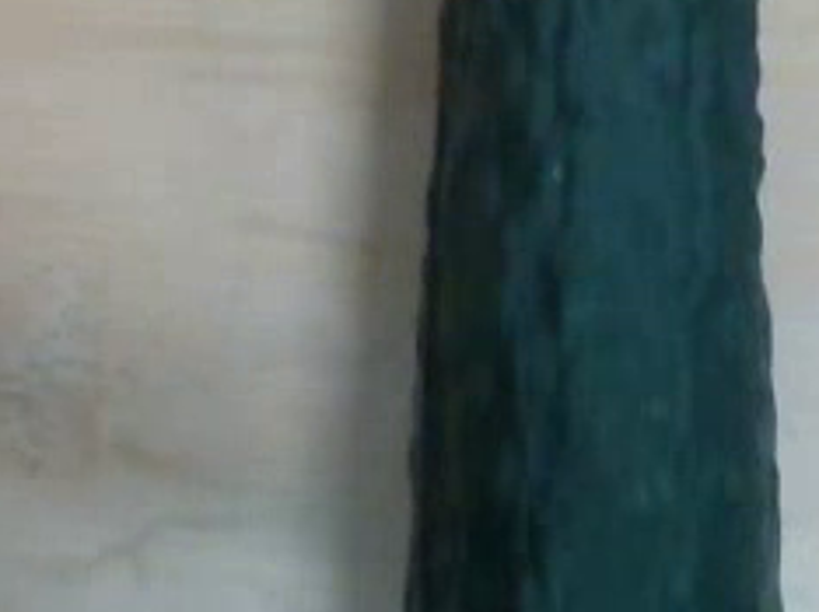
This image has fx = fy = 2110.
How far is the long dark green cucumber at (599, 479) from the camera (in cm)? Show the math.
Actual size ≈ 3.3 cm
Opposite edges: (414, 479), (775, 479)
Size in the image = 775 - 414 = 361 px
Depth = focal length × actual size / size in the image = 2110 × 3.3 / 361 = 19.3 cm
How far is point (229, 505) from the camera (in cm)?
21.9
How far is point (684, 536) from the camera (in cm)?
18.9
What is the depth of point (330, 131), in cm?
22.6
